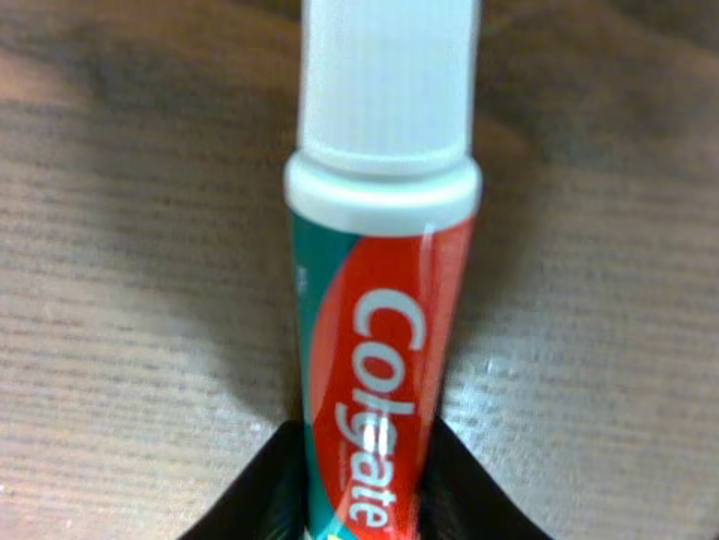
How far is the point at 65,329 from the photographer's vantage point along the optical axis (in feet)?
0.28

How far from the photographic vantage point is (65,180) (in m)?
0.07

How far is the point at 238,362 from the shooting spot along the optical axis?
8.9cm

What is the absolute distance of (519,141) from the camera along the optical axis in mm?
69

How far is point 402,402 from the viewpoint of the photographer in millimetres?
76

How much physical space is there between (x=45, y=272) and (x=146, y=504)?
6.1cm

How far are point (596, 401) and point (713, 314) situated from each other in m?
0.03

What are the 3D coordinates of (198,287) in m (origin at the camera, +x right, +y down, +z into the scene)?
(-0.027, 0.003, 0.081)

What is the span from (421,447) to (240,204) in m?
0.05

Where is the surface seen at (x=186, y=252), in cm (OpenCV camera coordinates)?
(-2.8, -0.3, 7.8)

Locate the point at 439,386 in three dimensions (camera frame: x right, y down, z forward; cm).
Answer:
(1.5, 2.2, 9.1)

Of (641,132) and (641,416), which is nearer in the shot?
(641,132)

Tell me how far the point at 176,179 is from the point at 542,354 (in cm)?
6.8

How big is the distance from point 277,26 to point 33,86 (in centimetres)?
3.5

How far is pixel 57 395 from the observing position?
9.4 cm

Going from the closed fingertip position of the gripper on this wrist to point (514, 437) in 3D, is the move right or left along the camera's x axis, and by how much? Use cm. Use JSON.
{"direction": "right", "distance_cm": 3.3}

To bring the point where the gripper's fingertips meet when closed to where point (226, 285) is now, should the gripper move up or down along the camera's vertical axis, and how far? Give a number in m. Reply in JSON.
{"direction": "up", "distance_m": 0.031}

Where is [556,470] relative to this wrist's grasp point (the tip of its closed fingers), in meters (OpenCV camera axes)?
(0.044, 0.008, 0.007)

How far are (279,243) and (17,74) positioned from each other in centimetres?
4.2

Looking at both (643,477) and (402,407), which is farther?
(643,477)

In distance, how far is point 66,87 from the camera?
6.6cm

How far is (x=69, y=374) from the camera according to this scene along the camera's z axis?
91 mm

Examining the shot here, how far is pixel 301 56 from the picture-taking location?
0.06 meters

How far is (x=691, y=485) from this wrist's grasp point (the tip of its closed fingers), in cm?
7.5

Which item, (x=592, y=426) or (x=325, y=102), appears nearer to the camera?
(x=325, y=102)
